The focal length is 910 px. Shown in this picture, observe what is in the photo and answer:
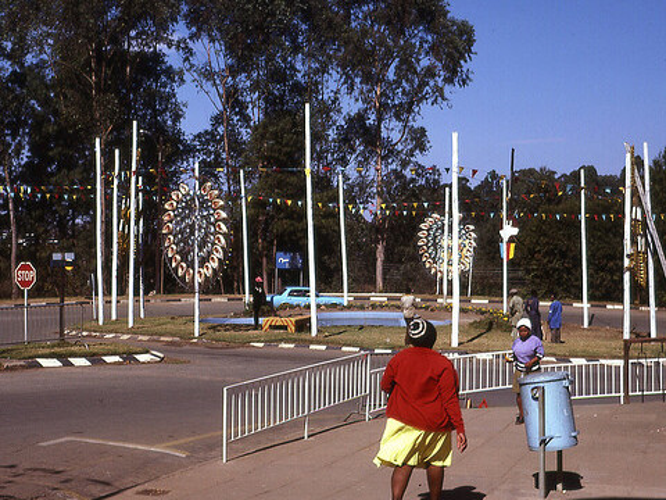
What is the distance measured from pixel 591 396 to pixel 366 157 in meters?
47.5

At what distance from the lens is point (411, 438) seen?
7278 millimetres

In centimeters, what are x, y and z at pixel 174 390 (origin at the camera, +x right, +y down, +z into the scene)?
(-296, 262, 1687)

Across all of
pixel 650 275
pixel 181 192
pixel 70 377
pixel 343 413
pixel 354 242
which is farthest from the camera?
pixel 354 242

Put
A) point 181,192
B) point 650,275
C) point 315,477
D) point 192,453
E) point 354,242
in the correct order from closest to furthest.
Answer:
point 315,477 < point 192,453 < point 650,275 < point 181,192 < point 354,242

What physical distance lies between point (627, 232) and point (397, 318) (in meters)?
15.9

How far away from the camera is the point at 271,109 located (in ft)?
210

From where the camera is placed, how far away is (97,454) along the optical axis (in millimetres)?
11083

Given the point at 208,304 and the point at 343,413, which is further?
the point at 208,304

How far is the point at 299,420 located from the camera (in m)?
14.4

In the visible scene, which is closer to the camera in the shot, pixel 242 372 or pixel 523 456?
pixel 523 456

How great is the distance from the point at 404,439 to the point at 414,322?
0.96 meters

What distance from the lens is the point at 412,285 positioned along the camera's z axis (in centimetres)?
6852

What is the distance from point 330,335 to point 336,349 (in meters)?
3.72

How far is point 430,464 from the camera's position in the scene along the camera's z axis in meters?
7.38

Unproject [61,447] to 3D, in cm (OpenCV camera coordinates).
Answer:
(-342, 249, 1140)

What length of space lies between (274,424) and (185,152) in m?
57.1

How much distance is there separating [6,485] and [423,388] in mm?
4804

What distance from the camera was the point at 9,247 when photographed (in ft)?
209

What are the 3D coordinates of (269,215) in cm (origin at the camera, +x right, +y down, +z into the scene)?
(-443, -239, 6364)

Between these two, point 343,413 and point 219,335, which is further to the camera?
point 219,335

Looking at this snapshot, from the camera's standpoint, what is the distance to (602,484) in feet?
28.6

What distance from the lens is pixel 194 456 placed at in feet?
37.0
